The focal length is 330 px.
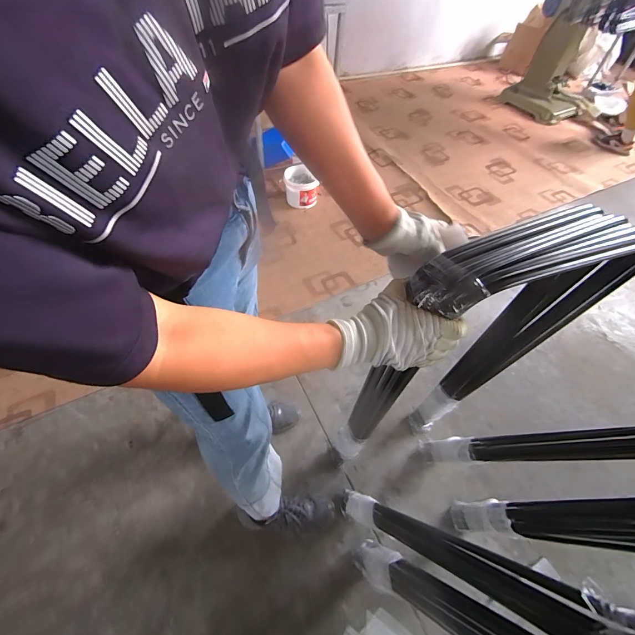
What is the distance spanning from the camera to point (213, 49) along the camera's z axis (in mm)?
191

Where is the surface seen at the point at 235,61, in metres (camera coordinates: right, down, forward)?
(-0.055, -0.172, 0.205)

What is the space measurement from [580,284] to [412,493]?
2.433ft

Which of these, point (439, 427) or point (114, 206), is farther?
point (439, 427)

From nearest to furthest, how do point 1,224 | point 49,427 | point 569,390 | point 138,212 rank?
point 1,224, point 138,212, point 49,427, point 569,390

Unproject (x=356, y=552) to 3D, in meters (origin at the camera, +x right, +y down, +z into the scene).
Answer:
(0.101, 0.591, 0.882)

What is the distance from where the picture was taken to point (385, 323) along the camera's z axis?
0.346m

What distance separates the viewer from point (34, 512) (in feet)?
3.042

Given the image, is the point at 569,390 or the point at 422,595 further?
the point at 569,390

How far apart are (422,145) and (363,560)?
2.257 metres

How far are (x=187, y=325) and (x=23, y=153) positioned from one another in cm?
15.0

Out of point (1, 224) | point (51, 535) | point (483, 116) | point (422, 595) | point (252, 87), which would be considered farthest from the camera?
point (483, 116)

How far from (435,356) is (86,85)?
375 millimetres

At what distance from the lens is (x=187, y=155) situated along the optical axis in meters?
0.200

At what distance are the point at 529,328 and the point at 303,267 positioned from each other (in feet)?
3.245

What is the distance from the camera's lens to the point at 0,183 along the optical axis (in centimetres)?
12.8

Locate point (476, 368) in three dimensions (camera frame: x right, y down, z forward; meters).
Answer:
(0.378, 0.117, 0.789)

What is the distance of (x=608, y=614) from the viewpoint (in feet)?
0.798

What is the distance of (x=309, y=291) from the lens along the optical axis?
4.664 ft

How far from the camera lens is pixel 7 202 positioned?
134 mm

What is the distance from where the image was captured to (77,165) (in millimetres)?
144

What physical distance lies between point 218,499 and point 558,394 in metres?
1.185

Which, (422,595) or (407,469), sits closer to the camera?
(422,595)
